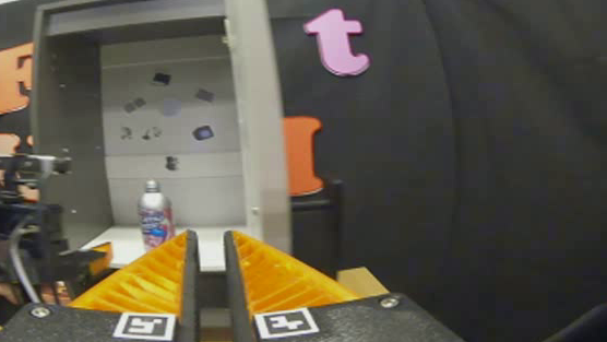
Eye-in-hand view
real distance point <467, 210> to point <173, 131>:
1118 millimetres
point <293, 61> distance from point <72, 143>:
772 millimetres
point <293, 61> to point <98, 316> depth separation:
1058 millimetres
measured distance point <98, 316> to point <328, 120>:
1138 millimetres
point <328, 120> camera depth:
1175 millimetres
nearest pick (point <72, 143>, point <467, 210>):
point <72, 143>
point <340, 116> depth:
1180 millimetres
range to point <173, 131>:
889 millimetres
